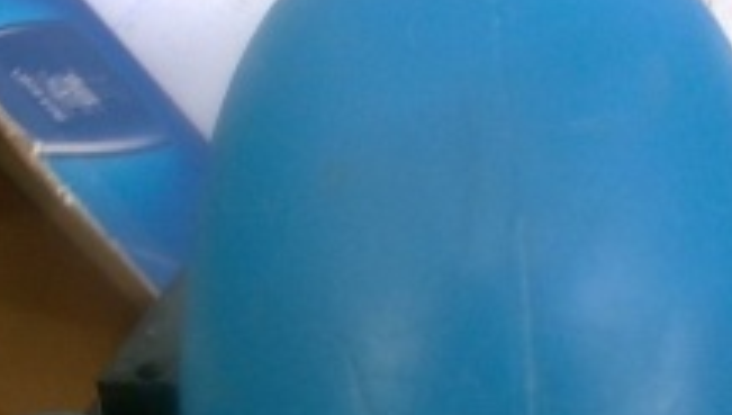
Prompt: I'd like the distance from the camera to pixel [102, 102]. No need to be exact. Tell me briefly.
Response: Pixel [102, 102] appears at a camera distance of 298 millimeters.

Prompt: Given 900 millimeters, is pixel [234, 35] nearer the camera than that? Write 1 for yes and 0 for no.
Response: 1

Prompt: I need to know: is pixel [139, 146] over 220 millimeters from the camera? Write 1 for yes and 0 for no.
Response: 1

